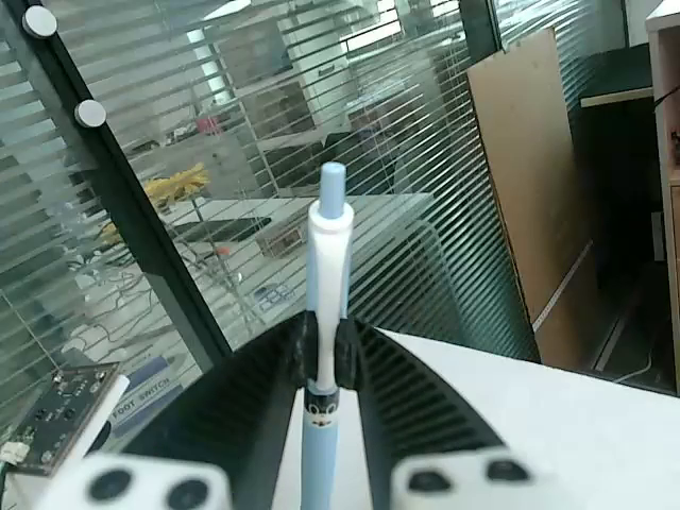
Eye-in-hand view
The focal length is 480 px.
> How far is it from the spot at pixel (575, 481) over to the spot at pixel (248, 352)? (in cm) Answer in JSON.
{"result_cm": 41.9}
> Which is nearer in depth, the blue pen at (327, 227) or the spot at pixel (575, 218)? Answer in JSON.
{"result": "blue pen at (327, 227)"}
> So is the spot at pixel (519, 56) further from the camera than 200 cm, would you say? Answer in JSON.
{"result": false}
